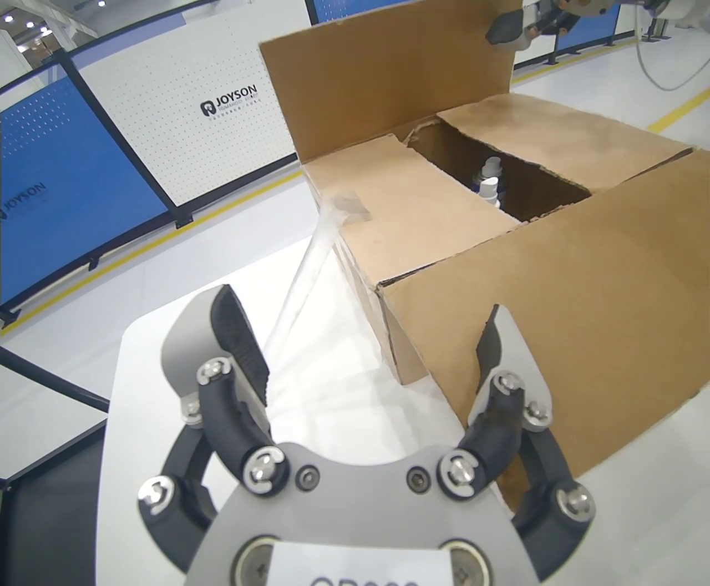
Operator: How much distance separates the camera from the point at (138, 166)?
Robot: I'd say 165.9 cm.
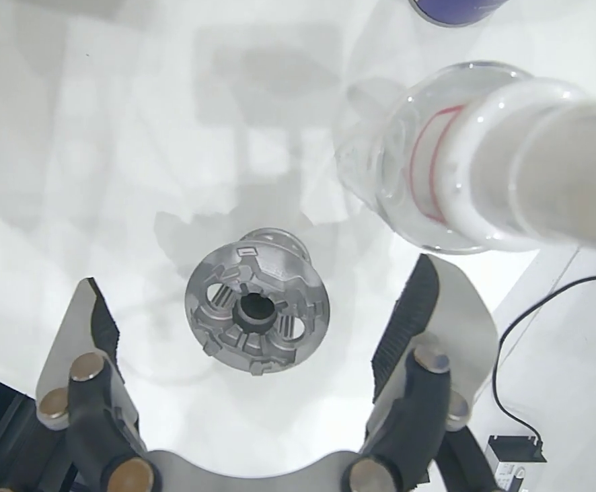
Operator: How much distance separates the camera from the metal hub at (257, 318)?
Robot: I'd say 11.7 cm.
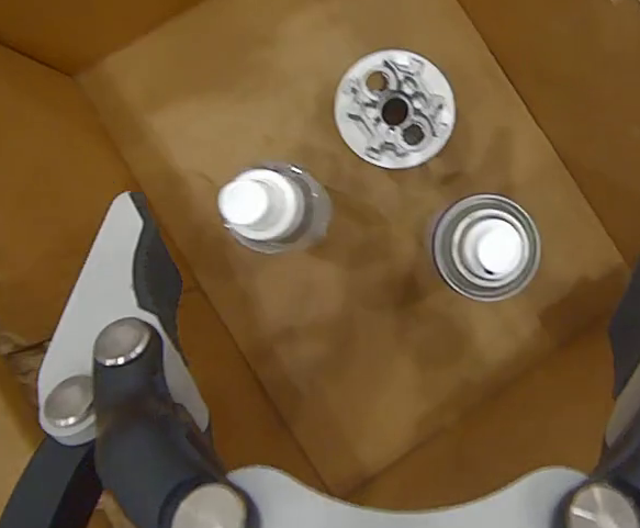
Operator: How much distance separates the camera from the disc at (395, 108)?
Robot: I'd say 25.7 cm.
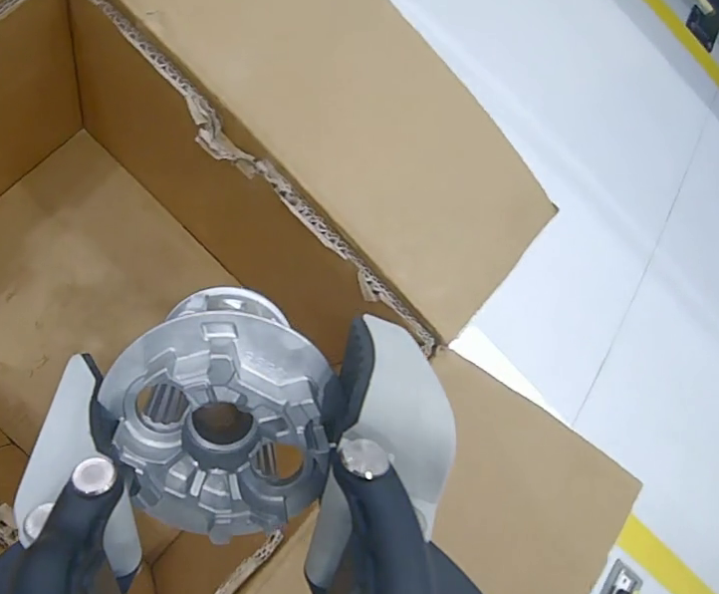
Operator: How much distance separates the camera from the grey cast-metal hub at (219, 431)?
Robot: I'd say 10.9 cm.
